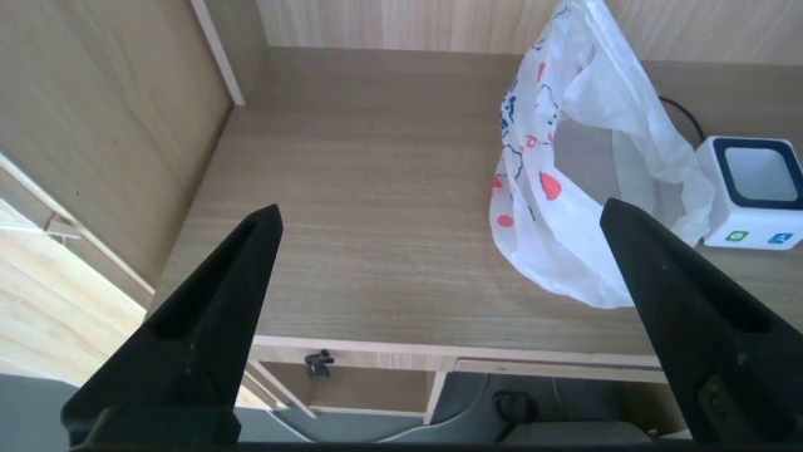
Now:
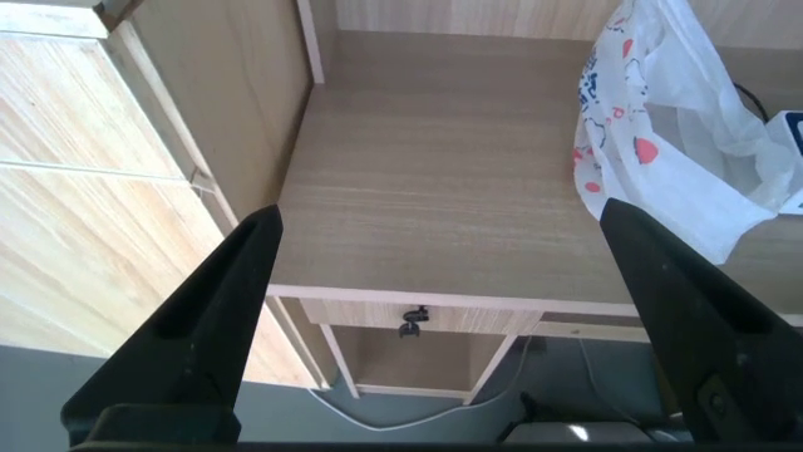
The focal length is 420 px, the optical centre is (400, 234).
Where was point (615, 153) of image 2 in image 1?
[528, 185]
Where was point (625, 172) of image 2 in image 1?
[537, 206]
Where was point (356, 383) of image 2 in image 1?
[309, 405]
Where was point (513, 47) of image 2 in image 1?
[450, 62]
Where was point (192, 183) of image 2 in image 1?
[48, 231]
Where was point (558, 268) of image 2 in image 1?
[465, 308]
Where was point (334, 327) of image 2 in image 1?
[262, 362]
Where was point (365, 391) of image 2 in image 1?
[322, 411]
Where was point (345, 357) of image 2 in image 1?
[286, 385]
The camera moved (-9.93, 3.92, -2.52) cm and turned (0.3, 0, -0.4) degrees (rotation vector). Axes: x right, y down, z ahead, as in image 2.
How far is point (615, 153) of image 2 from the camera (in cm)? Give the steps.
In image 1: (528, 185)
Lens distortion: small
Without the rotation = (528, 185) rotated by (-0.3, 0, 0.4) degrees = (528, 188)
Shift in x = 528 - 615 = -87 px
Pixels from centre = 528 - 400 = 128 px
Depth = (focal length * move right - pixels from centre * move ahead) / shift = (420 * (-9.93) - 128 * (-2.52)) / (-87) = (-4170.6 - (-322.56)) / (-87) = -3848.04 / (-87) = 44.2 cm
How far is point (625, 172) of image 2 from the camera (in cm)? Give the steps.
In image 1: (537, 206)
Lens distortion: small
Without the rotation = (537, 206) rotated by (-0.3, 0, 0.4) degrees = (537, 209)
Shift in x = 537 - 625 = -88 px
Pixels from centre = 537 - 400 = 137 px
Depth = (focal length * move right - pixels from centre * move ahead) / shift = (420 * (-9.93) - 137 * (-2.52)) / (-88) = (-4170.6 - (-345.24)) / (-88) = -3825.36 / (-88) = 43.5 cm
